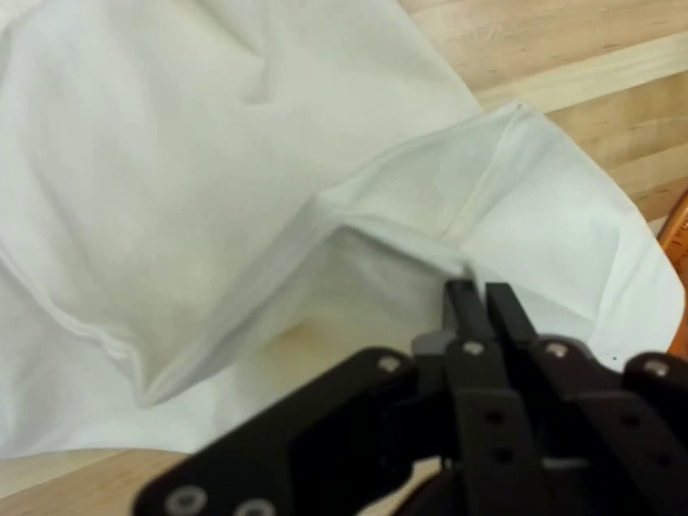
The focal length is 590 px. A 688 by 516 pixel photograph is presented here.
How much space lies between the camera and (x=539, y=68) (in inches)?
14.21

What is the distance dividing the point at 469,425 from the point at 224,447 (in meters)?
0.039

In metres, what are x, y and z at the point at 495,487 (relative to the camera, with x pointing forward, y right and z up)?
(0.078, 0.020, -0.031)

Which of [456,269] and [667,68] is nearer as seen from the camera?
[456,269]

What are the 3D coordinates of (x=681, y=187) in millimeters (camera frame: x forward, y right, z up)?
(431, 253, 53)

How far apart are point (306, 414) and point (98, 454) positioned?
32.3 centimetres

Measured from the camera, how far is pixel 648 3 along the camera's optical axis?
14.35 inches

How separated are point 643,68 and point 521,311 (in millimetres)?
314

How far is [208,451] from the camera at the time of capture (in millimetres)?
94

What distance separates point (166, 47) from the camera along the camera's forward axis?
0.260 meters

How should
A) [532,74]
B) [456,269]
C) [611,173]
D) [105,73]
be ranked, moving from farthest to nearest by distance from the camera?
[611,173], [532,74], [105,73], [456,269]

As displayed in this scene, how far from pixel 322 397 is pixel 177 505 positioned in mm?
32

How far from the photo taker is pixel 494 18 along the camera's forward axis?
340 millimetres

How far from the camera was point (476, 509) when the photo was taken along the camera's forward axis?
0.073 metres

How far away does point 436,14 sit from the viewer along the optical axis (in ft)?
1.083

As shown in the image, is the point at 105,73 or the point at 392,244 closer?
the point at 392,244

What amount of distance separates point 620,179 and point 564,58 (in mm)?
104

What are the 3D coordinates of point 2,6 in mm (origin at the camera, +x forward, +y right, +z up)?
(260, -145, 107)

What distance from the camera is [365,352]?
0.398 ft

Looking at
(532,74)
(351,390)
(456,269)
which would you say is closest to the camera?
(351,390)

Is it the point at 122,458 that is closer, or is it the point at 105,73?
the point at 105,73

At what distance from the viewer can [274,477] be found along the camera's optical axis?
89 millimetres
